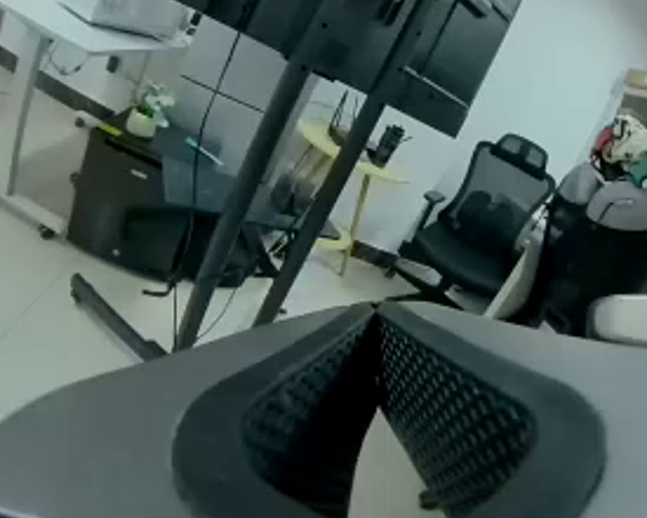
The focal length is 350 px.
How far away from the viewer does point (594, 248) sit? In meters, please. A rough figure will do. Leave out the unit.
0.83
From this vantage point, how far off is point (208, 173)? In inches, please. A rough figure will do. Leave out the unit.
37
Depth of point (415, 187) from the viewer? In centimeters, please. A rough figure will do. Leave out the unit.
212
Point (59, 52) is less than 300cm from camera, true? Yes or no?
Yes
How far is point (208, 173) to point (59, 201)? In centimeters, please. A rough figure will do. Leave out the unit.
101
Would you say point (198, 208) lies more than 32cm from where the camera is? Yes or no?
Yes
